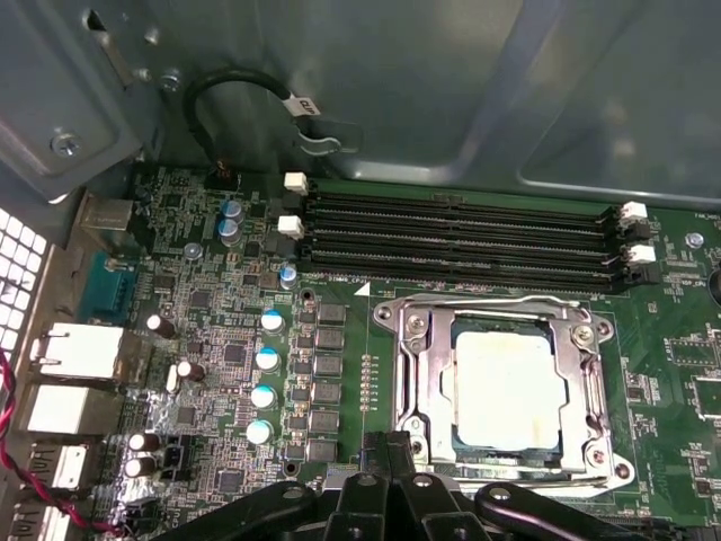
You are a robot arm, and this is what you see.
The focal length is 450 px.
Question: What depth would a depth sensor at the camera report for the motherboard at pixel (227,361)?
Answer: 7 in.

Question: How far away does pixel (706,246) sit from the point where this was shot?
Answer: 8 in.

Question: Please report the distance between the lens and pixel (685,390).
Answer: 7 in.

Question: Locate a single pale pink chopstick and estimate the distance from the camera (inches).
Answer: Not found.

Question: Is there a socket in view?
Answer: Yes.

